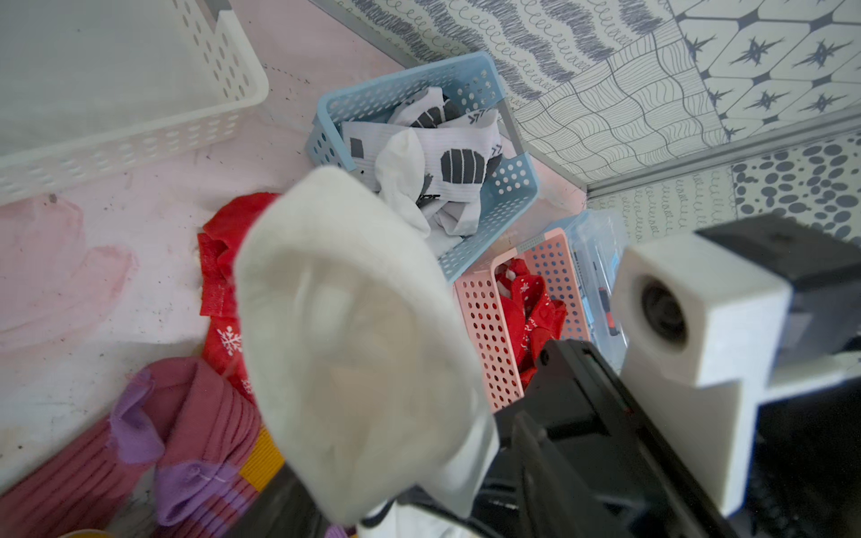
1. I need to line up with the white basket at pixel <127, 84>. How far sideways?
24.5 cm left.
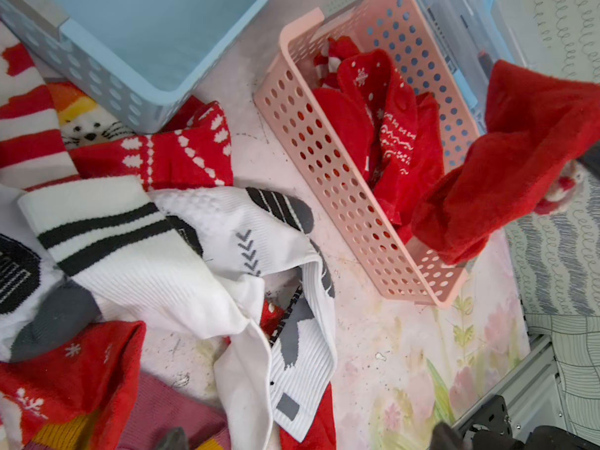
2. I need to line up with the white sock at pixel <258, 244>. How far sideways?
4.3 cm left.
